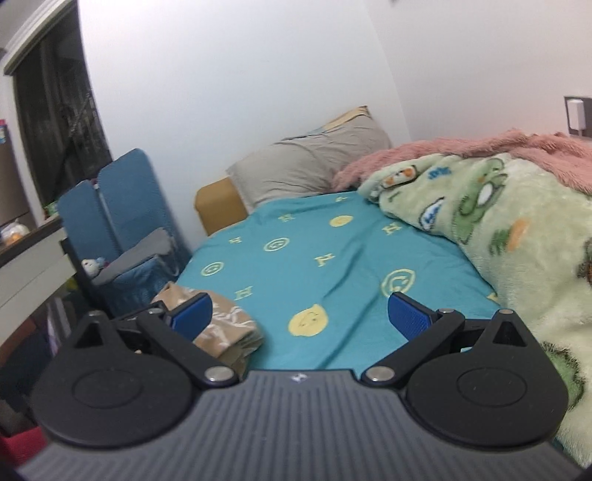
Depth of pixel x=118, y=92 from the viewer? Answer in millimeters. 1110 millimeters or so.
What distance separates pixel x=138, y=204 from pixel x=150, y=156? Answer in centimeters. Close to 26.2 centimeters.
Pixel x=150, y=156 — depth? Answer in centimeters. Pixel x=150, y=156 sits about 125.2 centimeters away.
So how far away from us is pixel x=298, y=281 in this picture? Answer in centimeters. 56.8 centimeters.
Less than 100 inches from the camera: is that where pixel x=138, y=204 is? Yep.
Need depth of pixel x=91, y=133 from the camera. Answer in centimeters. It's 124.1 centimeters away.
